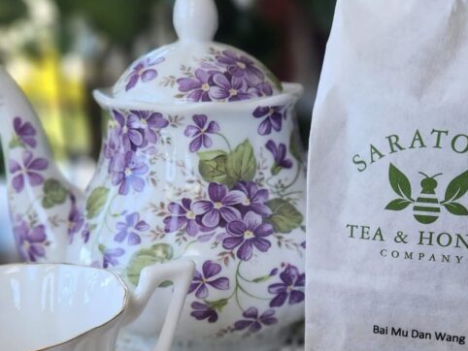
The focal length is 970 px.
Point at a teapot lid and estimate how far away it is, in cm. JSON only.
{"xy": [193, 61], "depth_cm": 39.0}
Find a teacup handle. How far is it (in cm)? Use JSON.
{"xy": [169, 324], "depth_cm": 36.3}
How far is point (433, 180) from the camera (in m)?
0.340
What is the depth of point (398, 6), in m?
0.332
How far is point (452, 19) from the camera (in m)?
0.327
